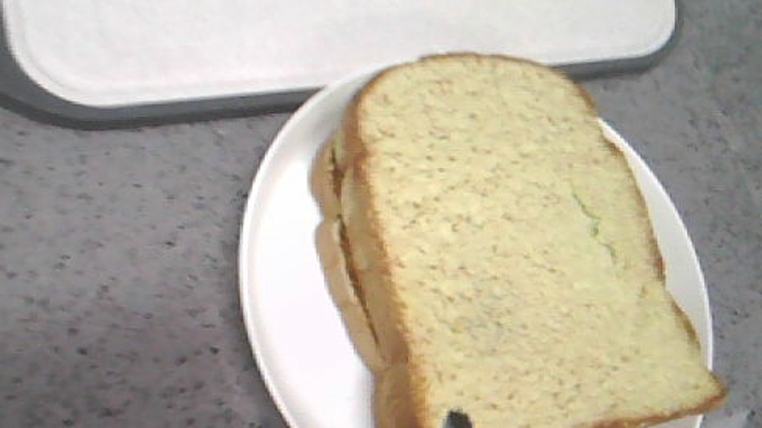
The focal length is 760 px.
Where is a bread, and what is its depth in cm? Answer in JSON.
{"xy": [488, 248], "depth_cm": 25.2}
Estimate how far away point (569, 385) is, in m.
0.251
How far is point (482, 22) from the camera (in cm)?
32.4
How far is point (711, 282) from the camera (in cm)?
32.5
